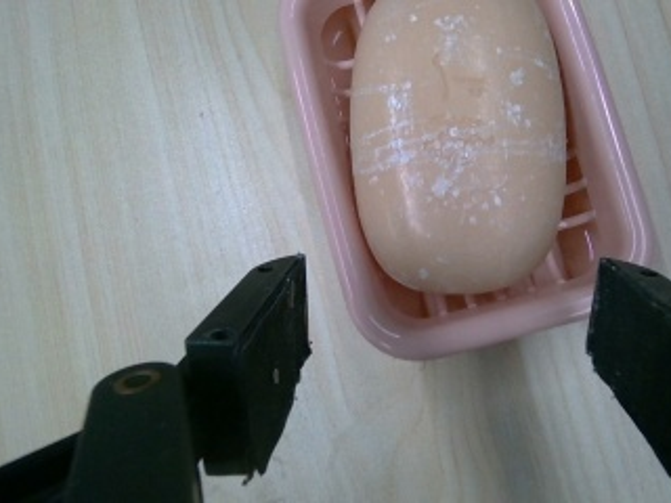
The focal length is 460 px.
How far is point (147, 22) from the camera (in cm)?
17.4
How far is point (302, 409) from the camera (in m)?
0.155
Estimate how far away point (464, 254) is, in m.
0.114
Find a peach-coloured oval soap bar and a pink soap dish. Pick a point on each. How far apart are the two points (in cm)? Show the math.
Peach-coloured oval soap bar: pixel (458, 110), depth ≈ 11.4 cm
Pink soap dish: pixel (422, 325), depth ≈ 12.2 cm
Gap in the image plane ≈ 5.6 cm
Depth gap = 12.2 - 11.4 = 0.8 cm
Straight-line distance = √(gap in the image plane² + depth gap²) = √(5.6² + 0.8²) = 5.7 cm
